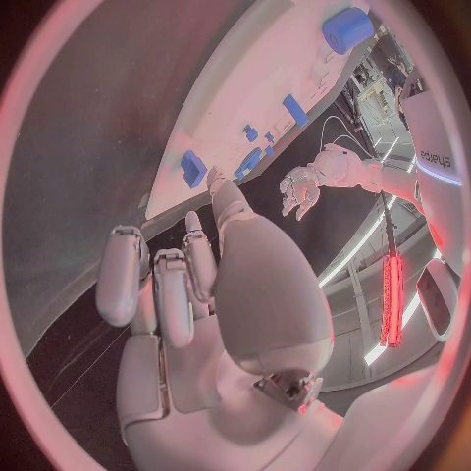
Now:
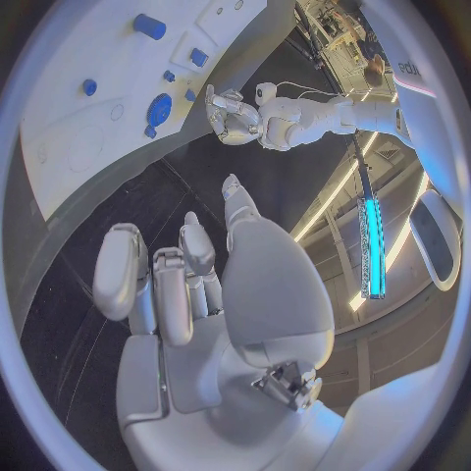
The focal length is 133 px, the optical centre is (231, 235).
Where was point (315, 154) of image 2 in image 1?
[345, 207]
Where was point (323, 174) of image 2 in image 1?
[351, 227]
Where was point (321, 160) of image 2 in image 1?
[350, 213]
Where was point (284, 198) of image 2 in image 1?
[313, 246]
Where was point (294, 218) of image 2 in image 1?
[320, 266]
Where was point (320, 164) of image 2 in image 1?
[349, 217]
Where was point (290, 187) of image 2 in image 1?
[320, 237]
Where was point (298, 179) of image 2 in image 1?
[328, 229]
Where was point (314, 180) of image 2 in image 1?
[342, 232]
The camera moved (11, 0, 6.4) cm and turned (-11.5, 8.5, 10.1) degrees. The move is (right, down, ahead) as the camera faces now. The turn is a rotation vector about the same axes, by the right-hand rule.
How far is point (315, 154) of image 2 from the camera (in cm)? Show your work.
Match in image 1: (345, 207)
Lens distortion: too large to triangulate
Depth by eye ≈ 105.1 cm
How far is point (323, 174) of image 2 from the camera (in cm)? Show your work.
Match in image 1: (351, 227)
Lens distortion: too large to triangulate
Depth by eye ≈ 113.7 cm
